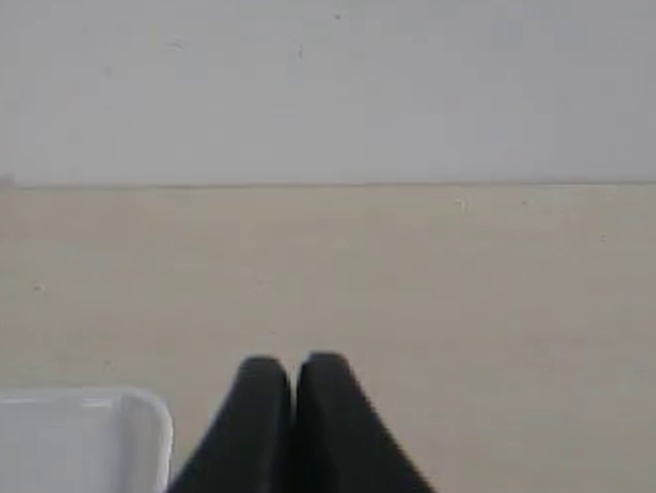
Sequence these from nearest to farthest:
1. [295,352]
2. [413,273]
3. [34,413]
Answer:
[34,413], [295,352], [413,273]

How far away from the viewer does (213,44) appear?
60.2cm

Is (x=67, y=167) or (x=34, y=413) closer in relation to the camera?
(x=34, y=413)

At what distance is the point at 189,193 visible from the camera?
2.169 ft

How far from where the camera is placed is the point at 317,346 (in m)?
0.53

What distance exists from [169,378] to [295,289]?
0.10 meters

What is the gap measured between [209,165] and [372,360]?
20.4 cm

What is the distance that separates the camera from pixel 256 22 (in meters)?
0.59

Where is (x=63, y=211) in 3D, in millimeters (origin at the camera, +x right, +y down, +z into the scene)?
(-177, -24, 644)

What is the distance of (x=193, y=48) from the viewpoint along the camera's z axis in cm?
60.3

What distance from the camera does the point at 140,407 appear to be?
48.8 centimetres

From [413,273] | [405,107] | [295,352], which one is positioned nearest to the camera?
[295,352]

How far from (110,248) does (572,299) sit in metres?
0.28

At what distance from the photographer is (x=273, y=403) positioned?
0.10 m

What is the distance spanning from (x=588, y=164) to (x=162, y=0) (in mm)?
301

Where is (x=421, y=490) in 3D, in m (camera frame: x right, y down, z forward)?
(0.008, 0.022, 0.089)

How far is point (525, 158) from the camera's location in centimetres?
65.2

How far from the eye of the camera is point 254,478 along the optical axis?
0.09 metres

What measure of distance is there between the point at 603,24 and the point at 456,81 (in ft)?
0.31

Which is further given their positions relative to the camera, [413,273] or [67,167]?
[67,167]

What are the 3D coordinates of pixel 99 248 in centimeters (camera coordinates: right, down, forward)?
(-14.5, 0.1, 61.0)

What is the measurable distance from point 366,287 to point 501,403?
0.377ft
